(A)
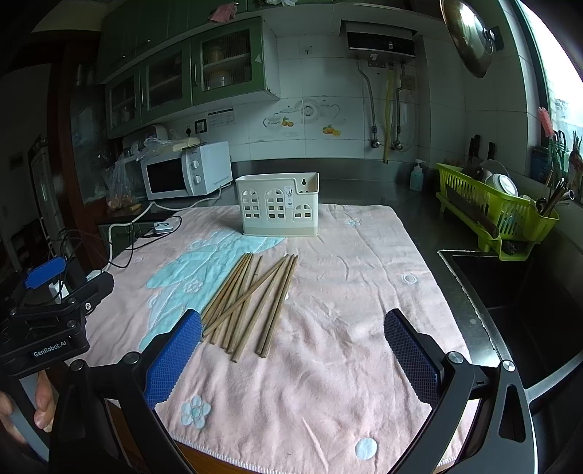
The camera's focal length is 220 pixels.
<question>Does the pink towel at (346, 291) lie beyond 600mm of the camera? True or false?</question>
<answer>false</answer>
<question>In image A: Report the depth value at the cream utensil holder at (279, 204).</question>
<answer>approximately 515mm</answer>
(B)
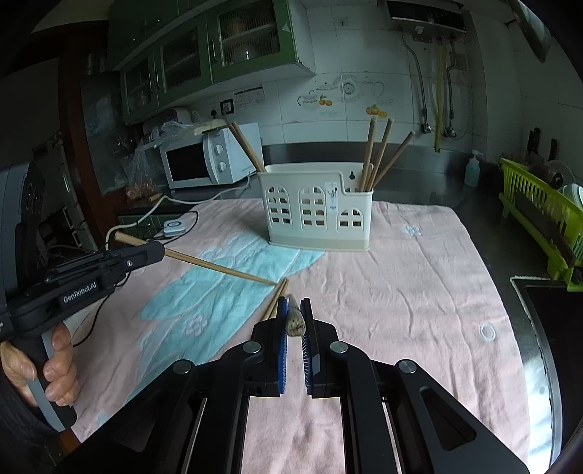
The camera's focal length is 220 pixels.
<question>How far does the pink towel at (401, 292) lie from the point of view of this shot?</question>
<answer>approximately 287mm</answer>
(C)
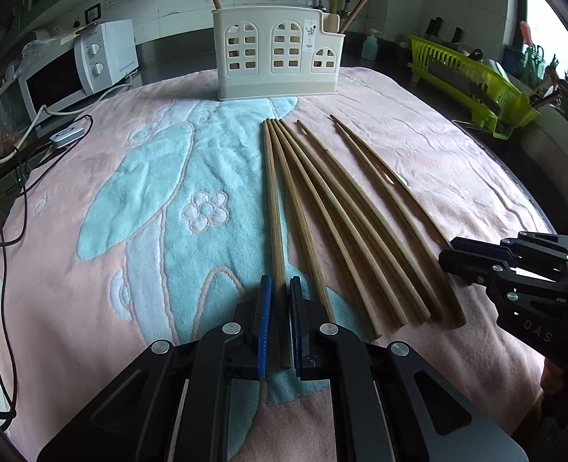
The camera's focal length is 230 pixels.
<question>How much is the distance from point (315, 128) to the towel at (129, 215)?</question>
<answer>approximately 209mm</answer>
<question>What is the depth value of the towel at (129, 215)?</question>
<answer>approximately 156mm</answer>
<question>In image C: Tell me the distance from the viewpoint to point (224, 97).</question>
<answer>approximately 293mm</answer>
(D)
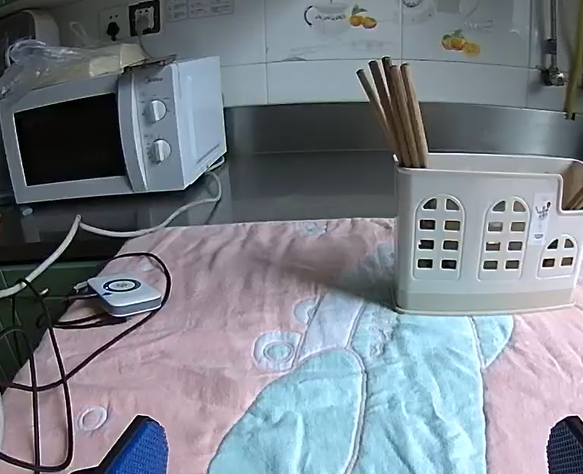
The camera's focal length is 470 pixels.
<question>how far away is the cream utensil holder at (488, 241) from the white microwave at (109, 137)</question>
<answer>approximately 731mm</answer>
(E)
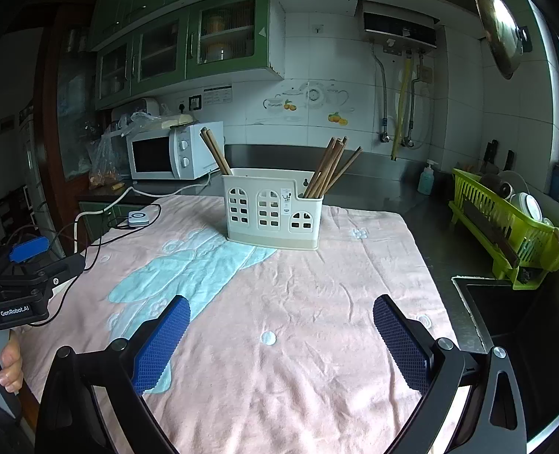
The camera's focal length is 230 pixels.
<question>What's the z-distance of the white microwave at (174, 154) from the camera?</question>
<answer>approximately 873mm</answer>
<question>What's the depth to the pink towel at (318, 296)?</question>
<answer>approximately 335mm</answer>
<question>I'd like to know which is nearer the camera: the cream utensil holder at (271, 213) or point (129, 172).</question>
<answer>the cream utensil holder at (271, 213)</answer>
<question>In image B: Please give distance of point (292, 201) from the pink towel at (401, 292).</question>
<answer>approximately 227mm</answer>
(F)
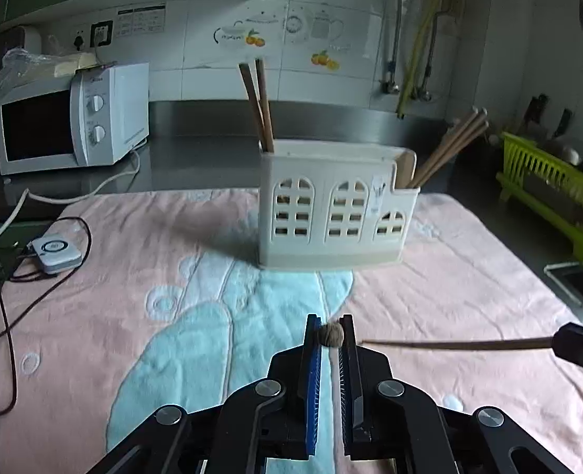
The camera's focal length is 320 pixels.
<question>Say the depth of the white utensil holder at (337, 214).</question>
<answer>approximately 363mm</answer>
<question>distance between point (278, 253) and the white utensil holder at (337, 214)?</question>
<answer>approximately 84mm</answer>
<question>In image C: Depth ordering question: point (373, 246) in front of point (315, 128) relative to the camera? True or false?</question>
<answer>true</answer>
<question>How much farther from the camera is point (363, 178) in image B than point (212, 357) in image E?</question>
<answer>70mm</answer>
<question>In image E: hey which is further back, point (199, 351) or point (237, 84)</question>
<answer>point (237, 84)</answer>
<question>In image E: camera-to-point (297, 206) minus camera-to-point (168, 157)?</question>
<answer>approximately -489mm</answer>
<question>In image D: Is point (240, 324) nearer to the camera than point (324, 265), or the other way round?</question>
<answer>point (240, 324)</answer>
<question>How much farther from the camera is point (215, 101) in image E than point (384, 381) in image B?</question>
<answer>1033mm</answer>
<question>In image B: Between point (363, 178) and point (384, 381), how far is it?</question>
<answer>approximately 297mm</answer>
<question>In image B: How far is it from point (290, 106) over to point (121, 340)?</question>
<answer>approximately 1150mm</answer>
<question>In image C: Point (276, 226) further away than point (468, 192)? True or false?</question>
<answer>false</answer>
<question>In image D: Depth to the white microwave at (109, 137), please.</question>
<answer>approximately 860mm</answer>
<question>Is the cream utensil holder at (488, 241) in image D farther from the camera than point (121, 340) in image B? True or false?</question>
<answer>true</answer>
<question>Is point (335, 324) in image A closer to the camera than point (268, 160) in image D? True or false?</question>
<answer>true</answer>
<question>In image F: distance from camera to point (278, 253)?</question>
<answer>approximately 384mm</answer>
